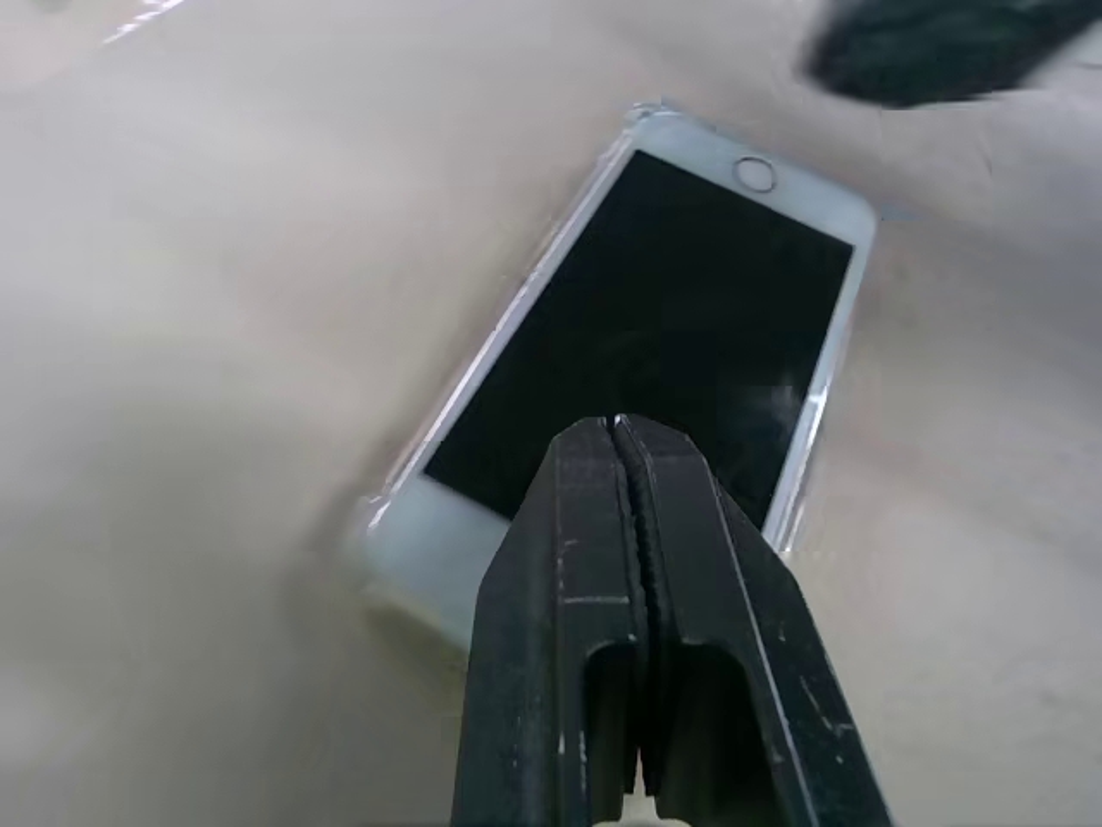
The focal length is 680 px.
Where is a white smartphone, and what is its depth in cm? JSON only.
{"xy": [763, 242], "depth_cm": 13.5}
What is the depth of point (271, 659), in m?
0.090
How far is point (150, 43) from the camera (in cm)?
14.3
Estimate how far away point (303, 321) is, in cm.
11.6
